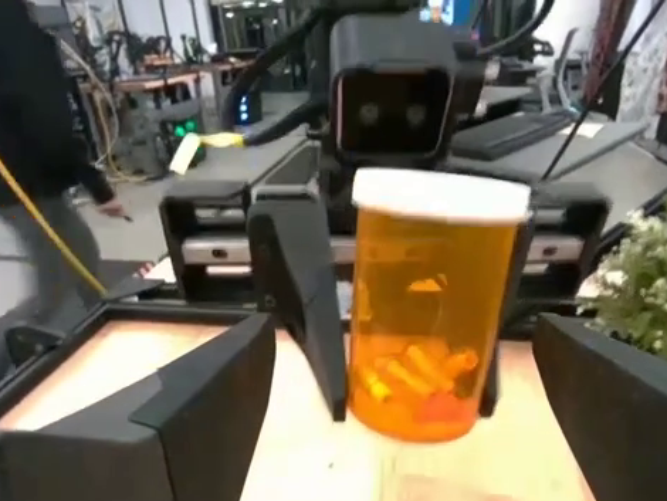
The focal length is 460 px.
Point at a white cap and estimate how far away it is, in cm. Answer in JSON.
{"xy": [423, 193], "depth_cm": 10.4}
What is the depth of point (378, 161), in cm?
19.3
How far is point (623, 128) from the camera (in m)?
1.231
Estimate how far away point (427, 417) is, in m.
0.119
